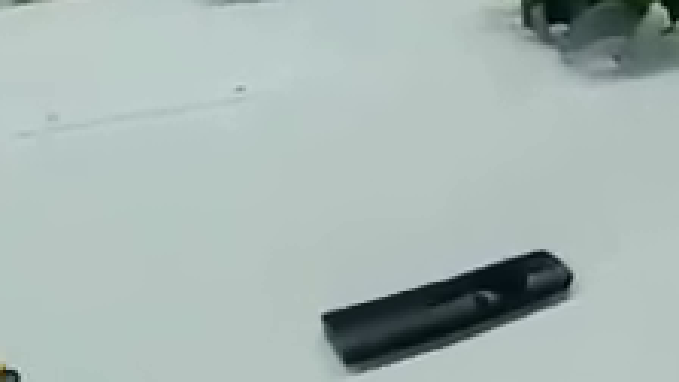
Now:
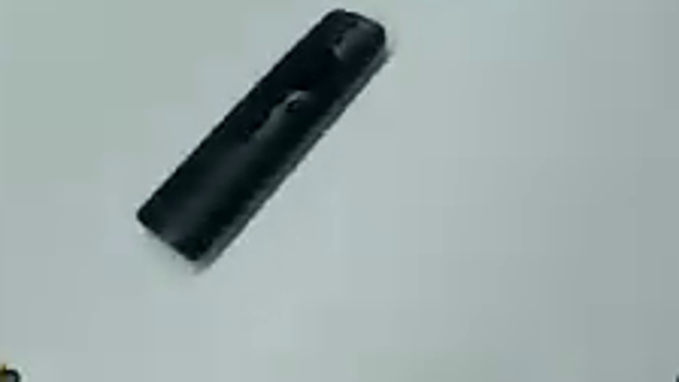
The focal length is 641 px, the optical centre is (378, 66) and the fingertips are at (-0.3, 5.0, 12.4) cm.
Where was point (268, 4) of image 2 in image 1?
[493, 226]
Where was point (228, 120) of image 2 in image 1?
[424, 288]
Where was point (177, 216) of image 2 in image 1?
[353, 330]
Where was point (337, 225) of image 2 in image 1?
out of view
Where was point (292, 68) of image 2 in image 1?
[491, 275]
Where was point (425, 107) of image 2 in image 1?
[585, 341]
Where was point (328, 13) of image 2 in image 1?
[535, 251]
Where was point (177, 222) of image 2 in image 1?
[352, 334]
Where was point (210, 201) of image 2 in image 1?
[384, 333]
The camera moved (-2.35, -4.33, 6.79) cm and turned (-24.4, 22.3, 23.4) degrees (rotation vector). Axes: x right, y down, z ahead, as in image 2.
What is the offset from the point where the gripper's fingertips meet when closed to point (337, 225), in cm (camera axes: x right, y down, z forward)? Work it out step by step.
Match in image 1: out of view, so can't triangulate
Estimated depth ~ 26.3 cm
Right of the camera ~ -1.7 cm
Down from the camera ~ 6.7 cm
Offset = (right, down, depth) - fingertips = (-1.7, 6.7, 26.3) - (-0.3, 5.0, 12.4) = (-1.4, 1.7, 13.9) cm
Between the fingers? no
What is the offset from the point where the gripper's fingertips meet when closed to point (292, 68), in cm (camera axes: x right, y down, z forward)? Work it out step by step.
Match in image 1: (491, 275)
Lens distortion: too large to triangulate
Estimated depth ~ 31.3 cm
Right of the camera = (x - centre x) * depth / focal length = (292 - 378) * 31.3 / 641 = -4.2 cm
Down from the camera = (y - centre y) * depth / focal length = (68 - 66) * 31.3 / 641 = 0.1 cm
Offset = (right, down, depth) - fingertips = (-4.2, 0.1, 31.3) - (-0.3, 5.0, 12.4) = (-3.9, -4.9, 18.9) cm
Between the fingers? no
